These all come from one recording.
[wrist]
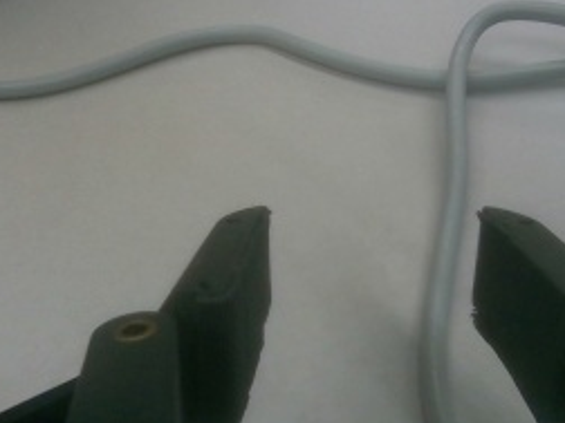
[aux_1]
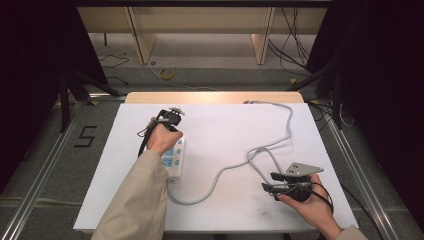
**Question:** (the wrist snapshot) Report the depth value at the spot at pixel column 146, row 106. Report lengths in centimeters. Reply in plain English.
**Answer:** Seen from the camera, the spot at pixel column 146, row 106 lies at a depth of 20.7 cm.

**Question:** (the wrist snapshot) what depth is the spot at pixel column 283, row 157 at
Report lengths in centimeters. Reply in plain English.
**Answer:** The z-distance from the camera to the spot at pixel column 283, row 157 is 18.2 cm.

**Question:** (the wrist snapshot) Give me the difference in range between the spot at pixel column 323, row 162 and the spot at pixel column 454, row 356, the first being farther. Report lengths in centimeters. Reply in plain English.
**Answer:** The range offset of the spot at pixel column 323, row 162 beyond the spot at pixel column 454, row 356 is 4.4 cm.

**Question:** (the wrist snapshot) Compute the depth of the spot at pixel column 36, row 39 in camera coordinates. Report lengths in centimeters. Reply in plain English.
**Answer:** The estimated depth of the spot at pixel column 36, row 39 from the camera is 24.3 cm.

